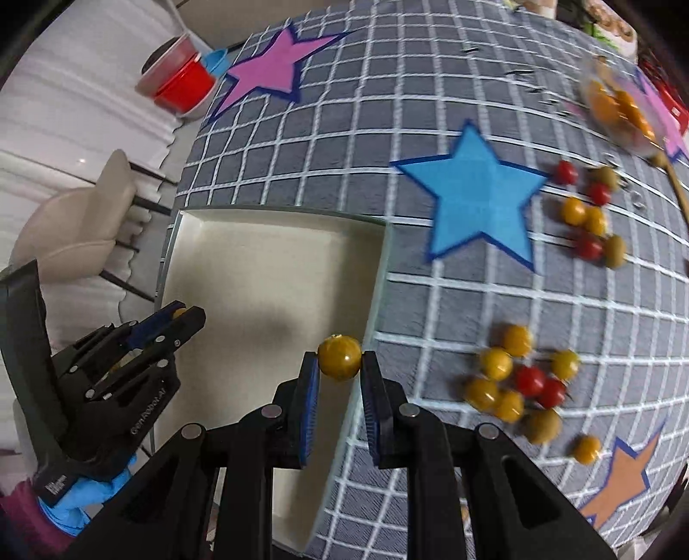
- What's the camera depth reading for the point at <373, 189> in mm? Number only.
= 196
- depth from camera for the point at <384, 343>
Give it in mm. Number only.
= 184
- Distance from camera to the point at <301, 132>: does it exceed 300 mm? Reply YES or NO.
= NO
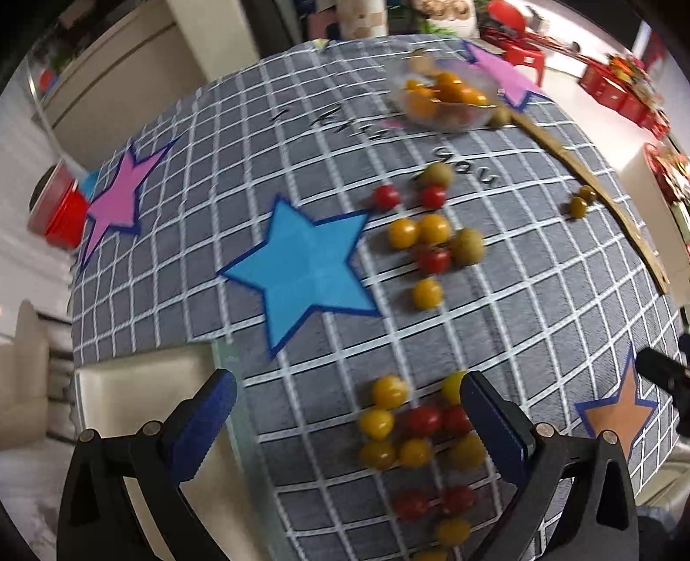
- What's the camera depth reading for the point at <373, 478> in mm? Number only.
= 146
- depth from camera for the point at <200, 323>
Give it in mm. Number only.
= 196
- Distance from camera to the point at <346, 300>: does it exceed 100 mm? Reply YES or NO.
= YES
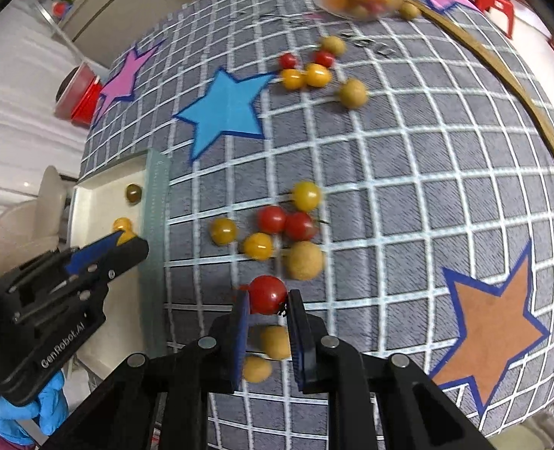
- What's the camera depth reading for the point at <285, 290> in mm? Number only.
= 118
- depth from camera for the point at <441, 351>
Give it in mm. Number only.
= 127
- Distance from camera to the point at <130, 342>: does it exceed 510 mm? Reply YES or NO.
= NO
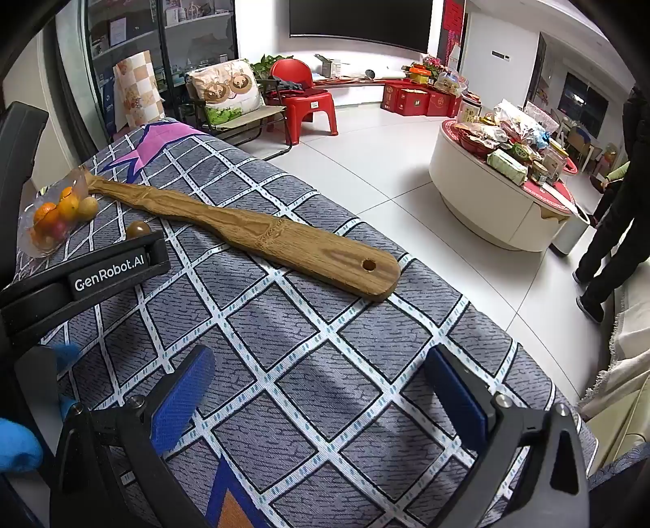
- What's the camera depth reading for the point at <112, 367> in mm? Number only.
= 102
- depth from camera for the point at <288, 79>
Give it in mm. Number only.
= 1253
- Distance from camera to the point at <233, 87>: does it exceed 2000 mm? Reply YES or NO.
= NO
